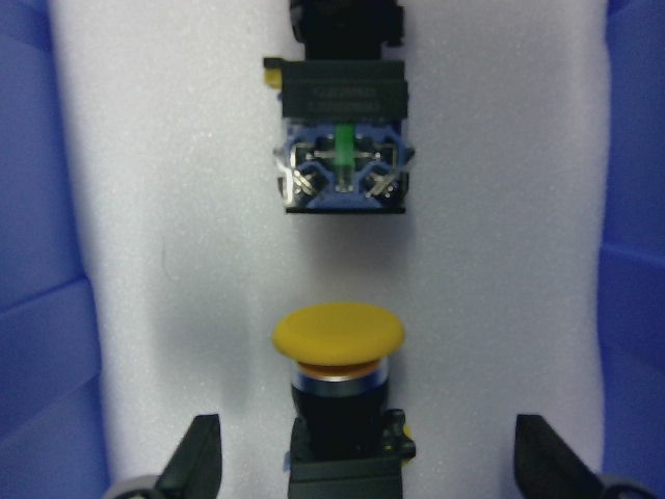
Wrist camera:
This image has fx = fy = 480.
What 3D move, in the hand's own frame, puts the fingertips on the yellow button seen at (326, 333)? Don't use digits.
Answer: Left one centimetre, up four centimetres, back two centimetres.
